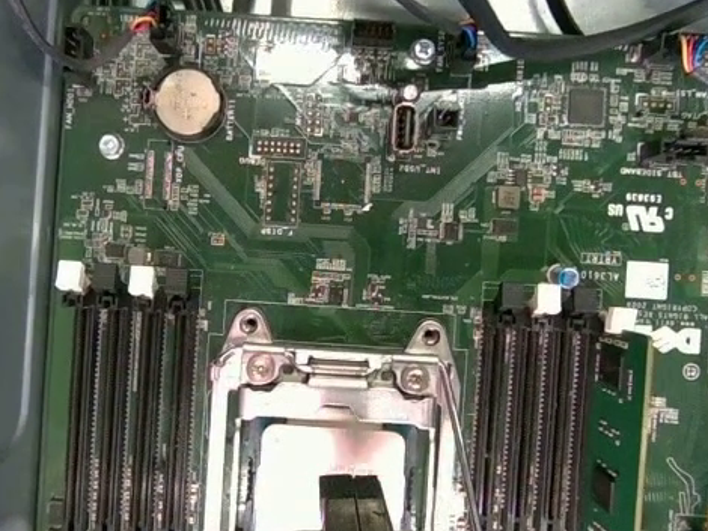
| the cpu at pixel (x=317, y=461) distance from viewpoint (m) | 0.18 |
| camera-to-fitted memory stick at pixel (x=613, y=447) distance (m) | 0.17 |
| point (x=488, y=352) depth (m) | 0.19 |
| point (x=154, y=330) distance from lens (m) | 0.18 |
| true distance the fitted memory stick at pixel (x=613, y=447) to the cpu at pixel (x=317, y=461) (m) | 0.08 |
| point (x=119, y=244) z-depth (m) | 0.18 |
